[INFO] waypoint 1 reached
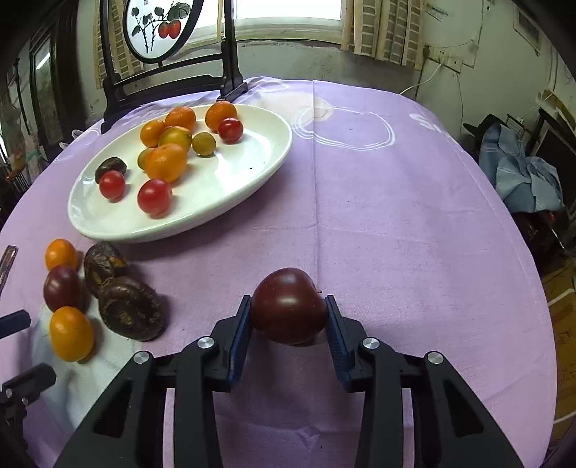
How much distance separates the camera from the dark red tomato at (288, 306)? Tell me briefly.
Looks like 97 mm.

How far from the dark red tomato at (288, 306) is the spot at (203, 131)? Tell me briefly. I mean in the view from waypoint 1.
approx 275 mm

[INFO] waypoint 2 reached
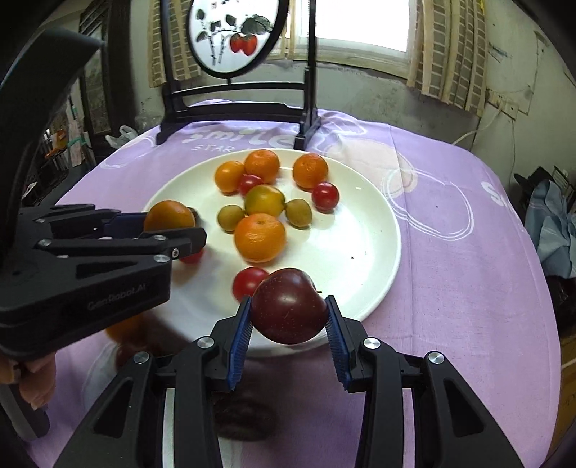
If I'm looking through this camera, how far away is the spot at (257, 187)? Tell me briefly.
I'd say 208 mm.

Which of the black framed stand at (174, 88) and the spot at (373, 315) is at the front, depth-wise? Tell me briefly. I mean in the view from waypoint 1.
The spot at (373, 315) is the nearer one.

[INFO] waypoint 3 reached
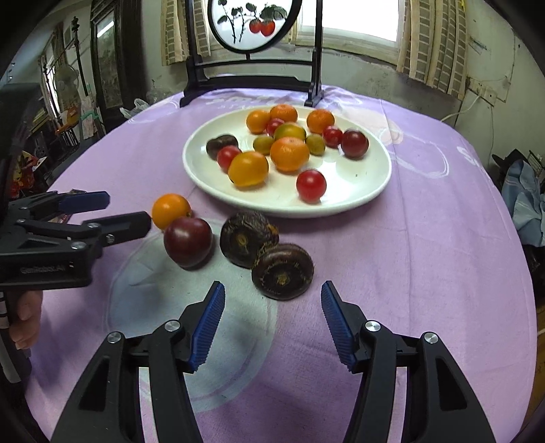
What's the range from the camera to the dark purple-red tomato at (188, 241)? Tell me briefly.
Approximately 148 mm.

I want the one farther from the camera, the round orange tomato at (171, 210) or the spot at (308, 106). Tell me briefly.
That's the spot at (308, 106).

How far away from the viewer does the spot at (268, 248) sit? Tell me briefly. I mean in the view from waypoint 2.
Maybe 174 mm.

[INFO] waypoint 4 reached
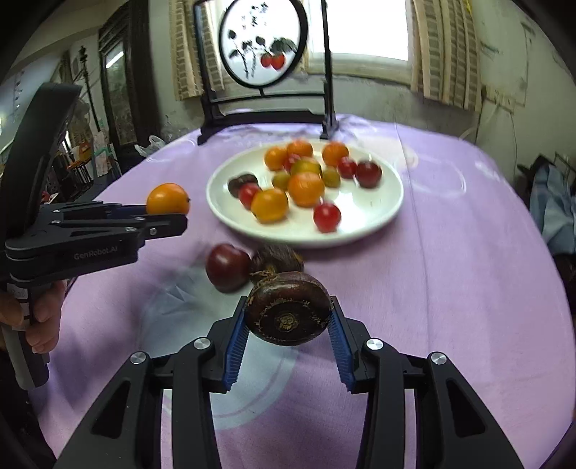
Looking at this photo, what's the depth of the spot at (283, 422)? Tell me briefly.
116 mm or so.

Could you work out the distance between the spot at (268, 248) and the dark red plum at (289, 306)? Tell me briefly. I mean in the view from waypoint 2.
Close to 84 mm.

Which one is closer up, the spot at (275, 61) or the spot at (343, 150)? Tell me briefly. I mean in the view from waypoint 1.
The spot at (343, 150) is closer.

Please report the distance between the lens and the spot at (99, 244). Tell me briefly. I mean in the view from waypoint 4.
80 mm, roughly.

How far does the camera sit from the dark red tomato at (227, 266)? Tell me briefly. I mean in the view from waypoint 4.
About 184 mm.

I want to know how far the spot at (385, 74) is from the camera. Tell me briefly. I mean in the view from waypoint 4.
I'd estimate 727 mm.

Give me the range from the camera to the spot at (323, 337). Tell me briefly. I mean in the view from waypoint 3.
132 mm, roughly.

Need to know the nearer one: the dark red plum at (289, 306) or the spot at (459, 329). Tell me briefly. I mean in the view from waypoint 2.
The dark red plum at (289, 306) is nearer.

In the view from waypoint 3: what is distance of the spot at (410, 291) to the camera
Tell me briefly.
Its depth is about 148 mm.

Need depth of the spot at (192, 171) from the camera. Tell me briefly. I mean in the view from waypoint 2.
Around 251 mm.

